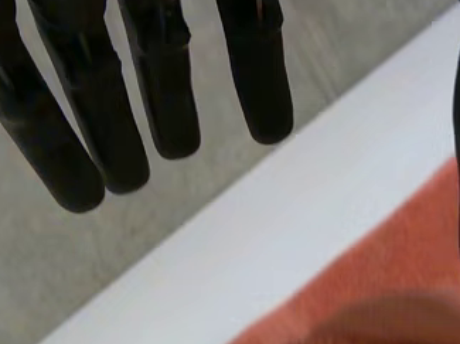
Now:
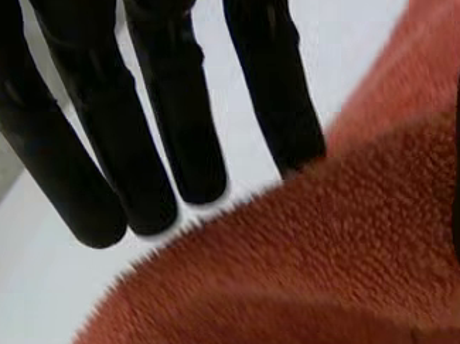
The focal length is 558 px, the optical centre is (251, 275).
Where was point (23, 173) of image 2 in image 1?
[287, 144]
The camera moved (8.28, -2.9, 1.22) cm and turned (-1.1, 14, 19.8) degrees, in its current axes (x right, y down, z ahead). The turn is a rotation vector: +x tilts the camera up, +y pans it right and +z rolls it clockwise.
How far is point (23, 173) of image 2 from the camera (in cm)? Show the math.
Match in image 1: (287, 144)
Lens distortion: small
Without the rotation = (287, 144) rotated by (1.1, -14, -19.8) degrees = (102, 149)
Disparity in x = 102 - 23 = 79 px
Pixels from centre = 102 - 251 = -149 px
Depth = (focal length * move right - pixels from centre * move ahead) / disparity = (558 * 8.28 - (-149) * 1.22) / 79 = (4620.24 - (-181.78)) / 79 = 4802.02 / 79 = 60.8 cm
